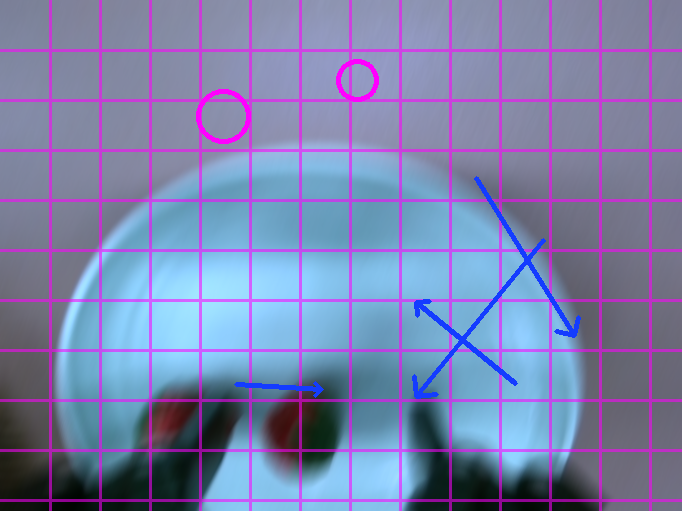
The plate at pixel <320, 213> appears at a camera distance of sixteen centimetres.
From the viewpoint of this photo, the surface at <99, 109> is sixteen centimetres away.
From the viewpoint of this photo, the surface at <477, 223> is fourteen centimetres away.
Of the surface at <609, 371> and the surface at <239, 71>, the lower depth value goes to the surface at <239, 71>.
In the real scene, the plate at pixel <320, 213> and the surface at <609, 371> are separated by fourteen centimetres, point to point.
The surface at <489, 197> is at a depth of sixteen centimetres.
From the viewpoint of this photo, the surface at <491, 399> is seventeen centimetres away.
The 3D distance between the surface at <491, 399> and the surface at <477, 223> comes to eight centimetres.
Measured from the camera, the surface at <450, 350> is seventeen centimetres away.
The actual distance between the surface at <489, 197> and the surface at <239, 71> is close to eleven centimetres.
